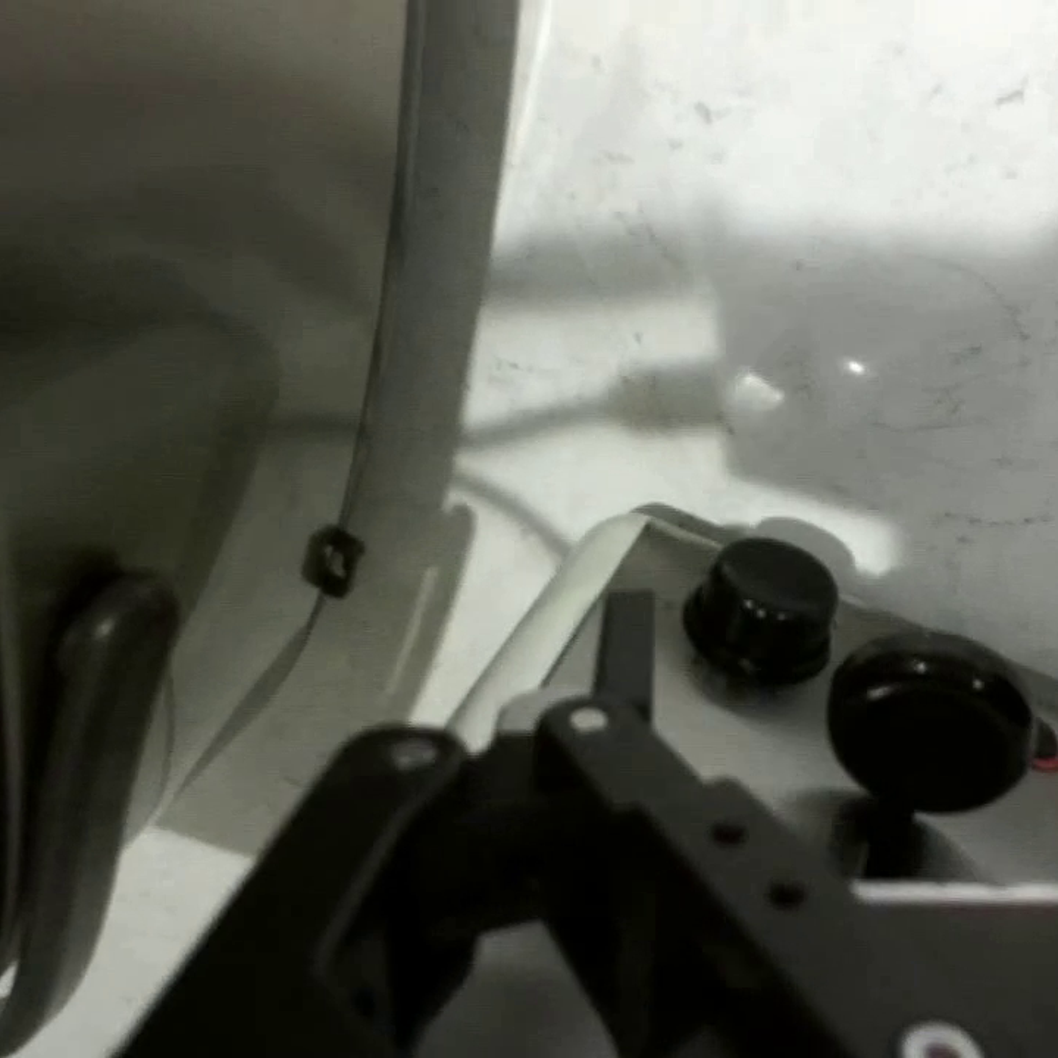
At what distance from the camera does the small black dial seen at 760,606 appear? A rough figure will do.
Approx. 0.20 m.
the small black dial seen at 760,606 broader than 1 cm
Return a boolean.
True
